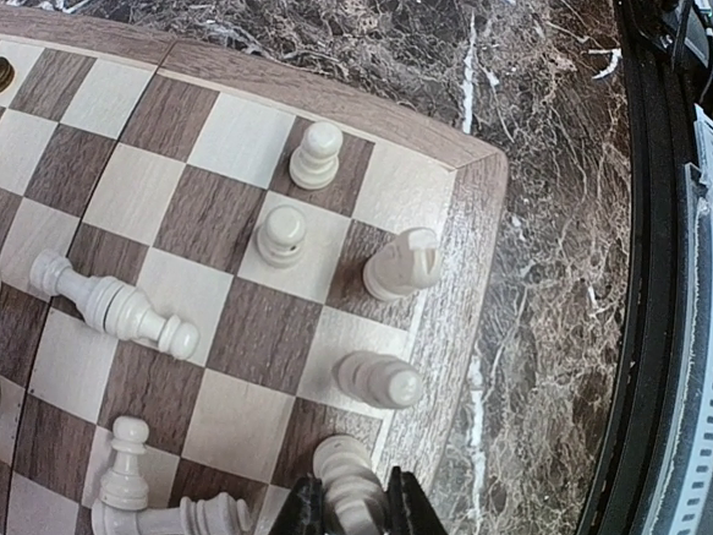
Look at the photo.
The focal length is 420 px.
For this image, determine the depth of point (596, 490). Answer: Roughly 171 mm
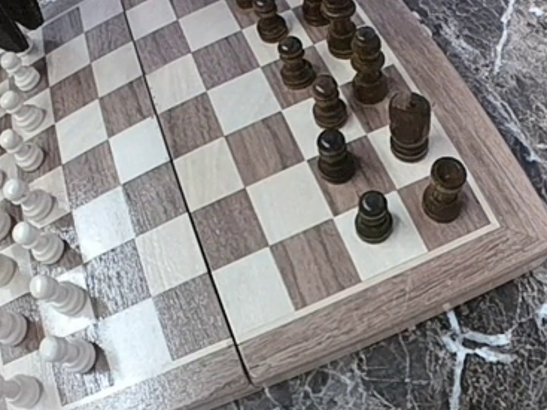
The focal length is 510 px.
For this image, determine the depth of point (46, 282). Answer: Roughly 208 mm
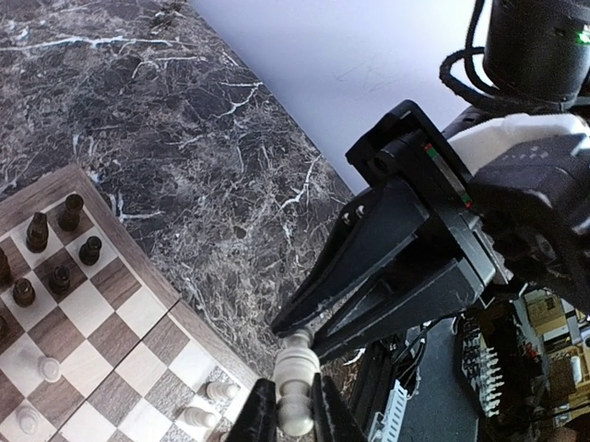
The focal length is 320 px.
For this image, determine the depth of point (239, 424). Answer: Roughly 65 mm
